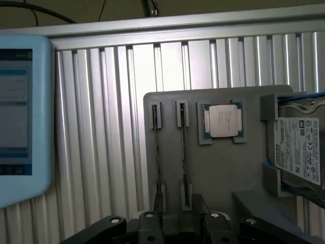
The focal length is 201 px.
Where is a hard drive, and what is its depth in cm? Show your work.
Location: (299, 148)
Opposite edges: (299, 95), (299, 194)
Span in pixels = 194 - 95 = 99 px
Physical span ≈ 10.8 cm
Depth = focal length · physical span / span in pixels = 201 · 10.8 / 99 = 21.9 cm
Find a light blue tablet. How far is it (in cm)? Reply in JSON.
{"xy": [20, 117], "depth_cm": 25.9}
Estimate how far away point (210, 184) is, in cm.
28.0
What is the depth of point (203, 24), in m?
0.284
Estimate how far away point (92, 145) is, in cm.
29.1
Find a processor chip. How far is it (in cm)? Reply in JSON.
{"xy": [224, 120], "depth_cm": 26.4}
